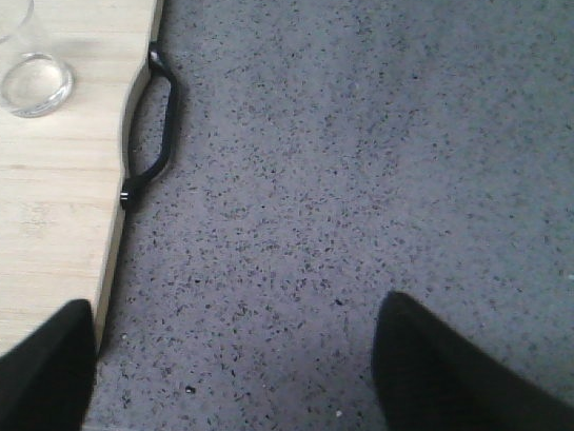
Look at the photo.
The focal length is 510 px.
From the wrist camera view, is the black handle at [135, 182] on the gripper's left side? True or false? True.
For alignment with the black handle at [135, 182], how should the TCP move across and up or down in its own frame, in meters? 0.056 m left, 0.023 m down.
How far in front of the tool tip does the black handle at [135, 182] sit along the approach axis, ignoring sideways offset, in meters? 0.167 m.
